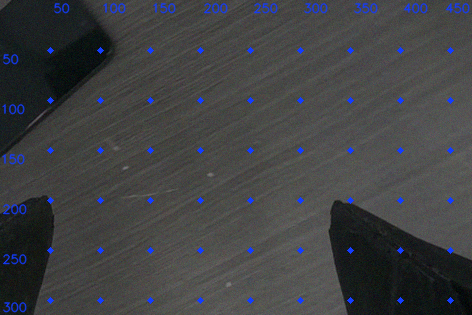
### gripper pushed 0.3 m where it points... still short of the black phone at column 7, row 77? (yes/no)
No

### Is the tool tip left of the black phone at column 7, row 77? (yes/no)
No

